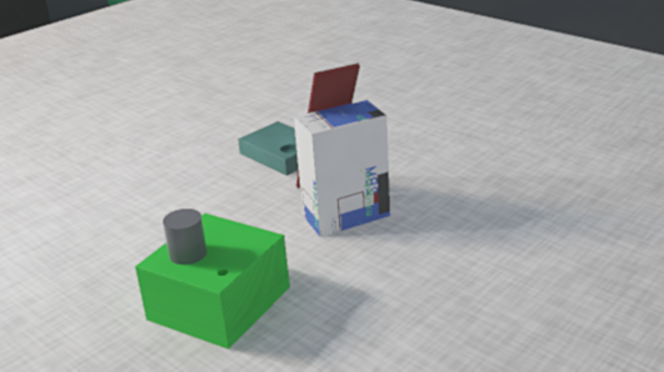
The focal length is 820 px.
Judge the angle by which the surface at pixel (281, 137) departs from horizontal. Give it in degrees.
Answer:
0
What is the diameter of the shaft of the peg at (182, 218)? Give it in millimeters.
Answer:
32
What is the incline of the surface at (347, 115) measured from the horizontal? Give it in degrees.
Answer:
0
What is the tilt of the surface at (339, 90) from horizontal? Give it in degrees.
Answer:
64
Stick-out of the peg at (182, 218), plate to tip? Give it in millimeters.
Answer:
36
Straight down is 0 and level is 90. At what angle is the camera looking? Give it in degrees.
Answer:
60
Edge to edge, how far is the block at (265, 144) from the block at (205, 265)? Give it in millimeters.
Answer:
173
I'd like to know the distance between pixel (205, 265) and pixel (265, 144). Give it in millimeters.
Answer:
291
